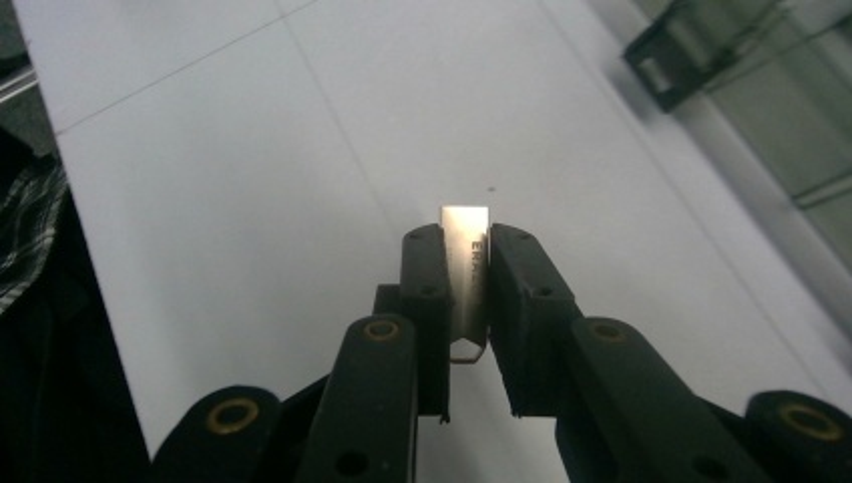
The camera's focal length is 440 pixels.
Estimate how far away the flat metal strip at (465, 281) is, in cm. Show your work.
True span ≈ 3.5 cm
Edges: (465, 206), (465, 363)
Apparent span = 363 - 206 = 157 px
Depth = focal length * true span / apparent span = 440 * 3.5 / 157 = 9.8 cm
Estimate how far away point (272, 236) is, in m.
0.160
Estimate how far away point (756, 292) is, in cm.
13.8
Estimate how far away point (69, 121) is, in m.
0.181
